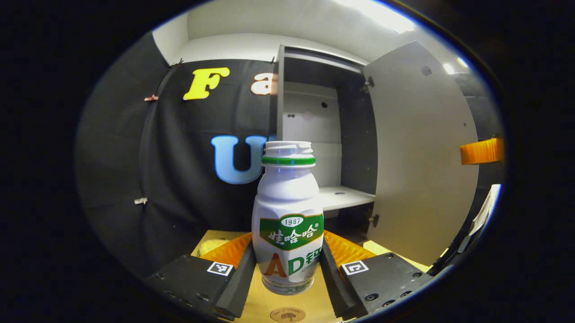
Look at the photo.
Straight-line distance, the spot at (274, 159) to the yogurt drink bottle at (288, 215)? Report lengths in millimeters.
They're about 39 millimeters apart.
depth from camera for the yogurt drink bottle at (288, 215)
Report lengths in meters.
I'd estimate 0.079 meters.
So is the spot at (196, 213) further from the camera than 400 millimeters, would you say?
yes
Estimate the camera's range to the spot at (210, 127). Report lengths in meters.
Looks like 0.731 meters.
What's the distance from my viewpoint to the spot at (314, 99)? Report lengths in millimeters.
Close to 693 millimeters.
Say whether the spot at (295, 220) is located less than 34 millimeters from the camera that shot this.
no
